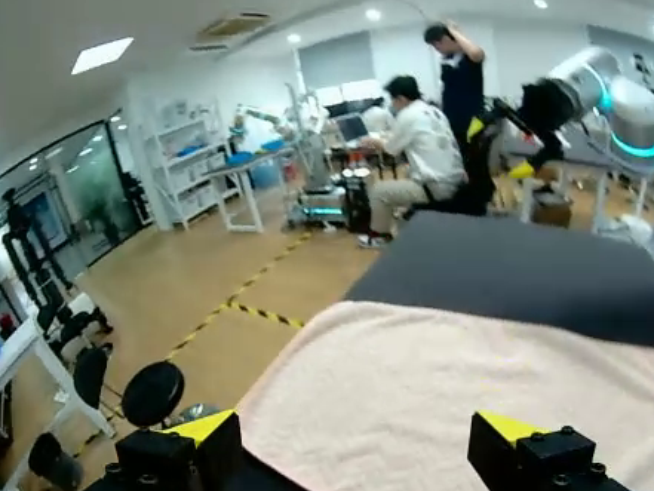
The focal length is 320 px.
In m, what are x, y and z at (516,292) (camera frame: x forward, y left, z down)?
(0.480, -0.335, 0.074)

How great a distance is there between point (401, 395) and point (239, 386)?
3.916 feet

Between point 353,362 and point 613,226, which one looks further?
point 613,226

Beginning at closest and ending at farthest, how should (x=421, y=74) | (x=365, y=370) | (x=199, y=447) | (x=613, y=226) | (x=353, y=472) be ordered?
(x=199, y=447), (x=353, y=472), (x=365, y=370), (x=613, y=226), (x=421, y=74)

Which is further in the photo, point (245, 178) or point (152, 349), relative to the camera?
point (245, 178)

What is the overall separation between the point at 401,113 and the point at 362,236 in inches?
38.29

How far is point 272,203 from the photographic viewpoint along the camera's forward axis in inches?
143.40

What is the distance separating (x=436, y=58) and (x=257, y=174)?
2.940 metres

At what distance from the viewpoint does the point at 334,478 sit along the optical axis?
0.272 m

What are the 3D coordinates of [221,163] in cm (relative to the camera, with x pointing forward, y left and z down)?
(385.8, 136.6, -109.3)

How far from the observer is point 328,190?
260.2cm

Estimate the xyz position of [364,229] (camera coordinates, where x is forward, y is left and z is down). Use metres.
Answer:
(2.468, -0.290, -0.130)

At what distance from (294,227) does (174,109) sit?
7.351ft

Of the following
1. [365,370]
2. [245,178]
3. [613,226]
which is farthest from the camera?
[245,178]

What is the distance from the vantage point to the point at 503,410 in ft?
0.967

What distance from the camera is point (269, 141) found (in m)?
3.460

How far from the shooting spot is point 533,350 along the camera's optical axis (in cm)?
35.7

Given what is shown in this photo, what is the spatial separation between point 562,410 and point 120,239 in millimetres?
4943

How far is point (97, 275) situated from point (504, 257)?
4186 millimetres

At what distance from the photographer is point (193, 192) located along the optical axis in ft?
11.984

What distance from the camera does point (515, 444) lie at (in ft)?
0.210

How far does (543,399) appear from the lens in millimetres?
287

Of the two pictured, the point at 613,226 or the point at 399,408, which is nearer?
the point at 399,408
